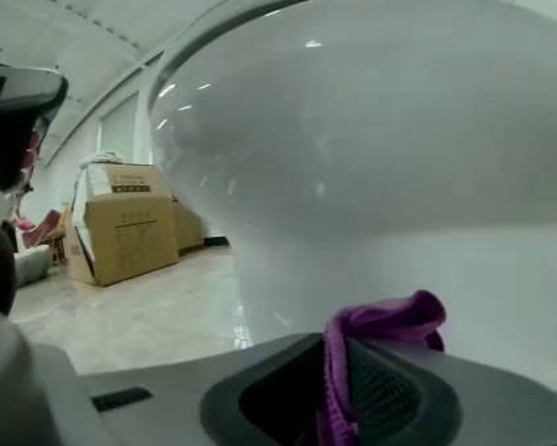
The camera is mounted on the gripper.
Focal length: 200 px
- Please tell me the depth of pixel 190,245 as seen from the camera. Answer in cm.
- approximately 183.8 centimetres
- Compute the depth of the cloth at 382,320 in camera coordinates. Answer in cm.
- approximately 9.0 centimetres
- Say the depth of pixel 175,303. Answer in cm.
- approximately 66.5 centimetres
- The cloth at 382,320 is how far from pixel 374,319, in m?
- approximately 0.005 metres
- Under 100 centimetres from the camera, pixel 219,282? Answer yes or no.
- yes
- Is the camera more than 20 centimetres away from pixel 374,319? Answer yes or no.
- no
